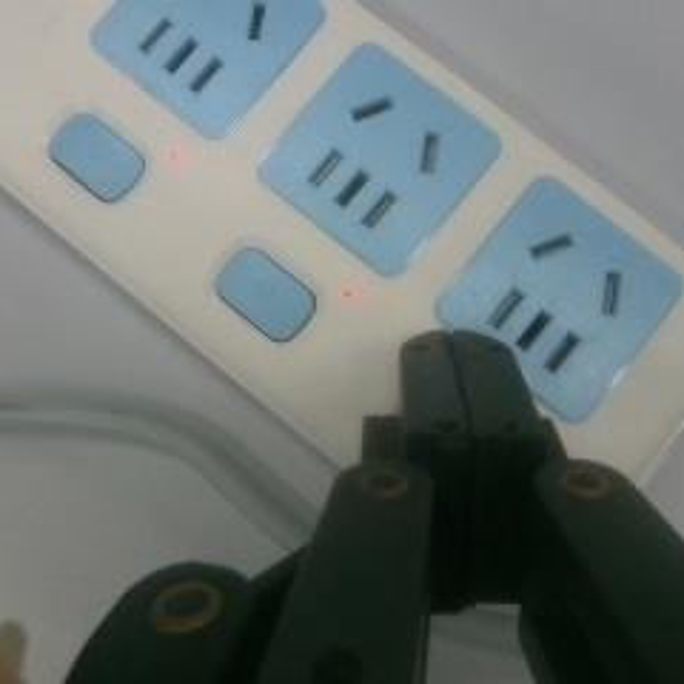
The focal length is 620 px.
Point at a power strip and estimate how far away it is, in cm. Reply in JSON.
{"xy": [300, 192], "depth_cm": 11.5}
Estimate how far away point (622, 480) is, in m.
0.073
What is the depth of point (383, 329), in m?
0.113
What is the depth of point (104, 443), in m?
0.140
